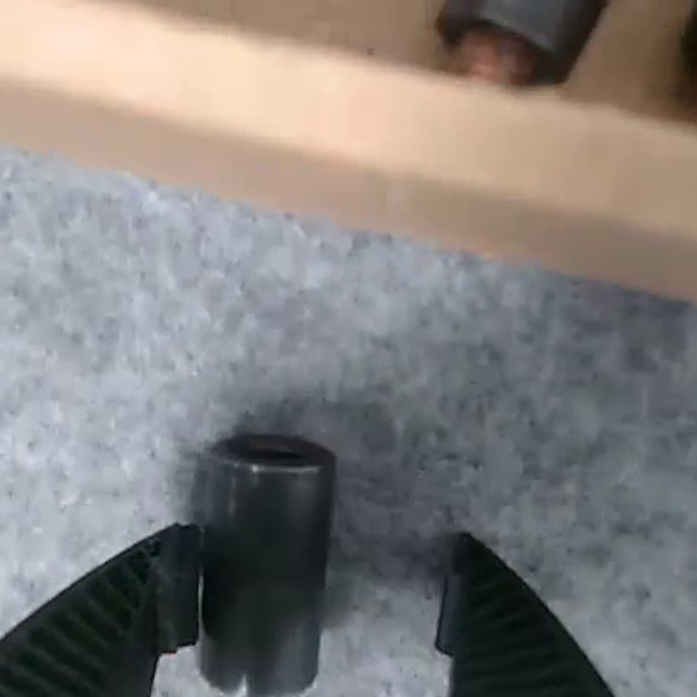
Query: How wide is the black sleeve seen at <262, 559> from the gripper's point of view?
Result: 0.7 inches or so.
